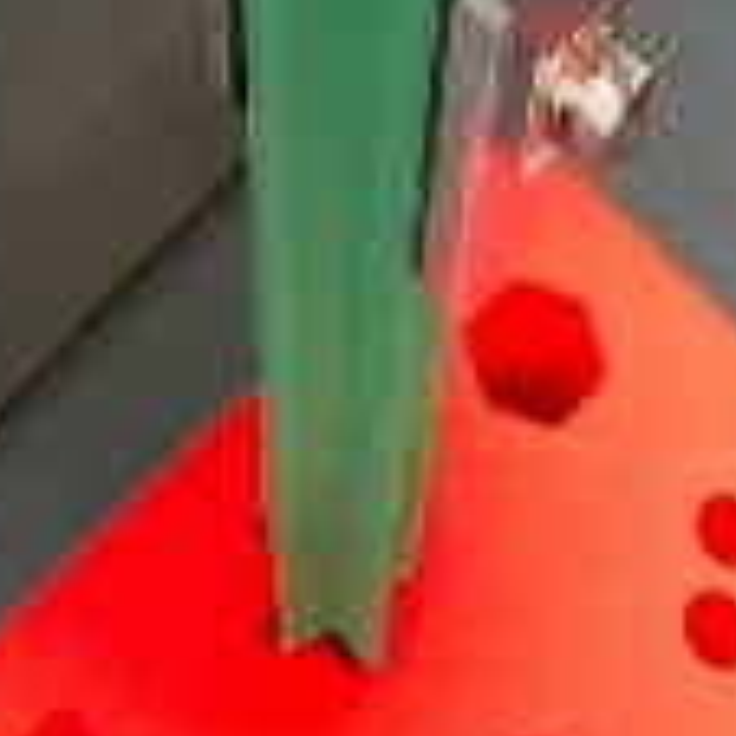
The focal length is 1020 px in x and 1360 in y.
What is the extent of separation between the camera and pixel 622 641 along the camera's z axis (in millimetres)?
234

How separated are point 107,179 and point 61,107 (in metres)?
0.022

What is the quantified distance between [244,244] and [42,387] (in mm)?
76

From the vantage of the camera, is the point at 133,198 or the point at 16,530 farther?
the point at 133,198

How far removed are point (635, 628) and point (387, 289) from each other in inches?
4.34

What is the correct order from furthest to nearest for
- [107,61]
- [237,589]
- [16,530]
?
[107,61]
[16,530]
[237,589]

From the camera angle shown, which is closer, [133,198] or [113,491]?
[113,491]

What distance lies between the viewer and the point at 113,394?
0.319 m

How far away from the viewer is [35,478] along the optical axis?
30.5cm

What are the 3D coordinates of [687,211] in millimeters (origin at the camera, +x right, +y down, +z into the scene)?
(109, -40, 356)

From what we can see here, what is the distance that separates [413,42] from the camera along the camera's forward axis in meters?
0.128

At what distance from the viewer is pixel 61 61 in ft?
1.033

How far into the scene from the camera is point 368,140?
0.471ft

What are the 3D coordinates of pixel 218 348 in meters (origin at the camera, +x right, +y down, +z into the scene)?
(-0.049, -0.005, 0.328)

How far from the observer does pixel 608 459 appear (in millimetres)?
254

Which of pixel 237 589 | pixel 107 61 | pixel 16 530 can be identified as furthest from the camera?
pixel 107 61

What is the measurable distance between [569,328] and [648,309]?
0.021 meters

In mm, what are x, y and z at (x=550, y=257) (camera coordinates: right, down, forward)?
(49, -23, 282)

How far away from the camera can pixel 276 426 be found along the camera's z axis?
7.13 inches

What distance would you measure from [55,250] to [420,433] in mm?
178

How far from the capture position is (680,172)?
0.364m

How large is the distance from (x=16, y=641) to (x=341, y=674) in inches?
2.96
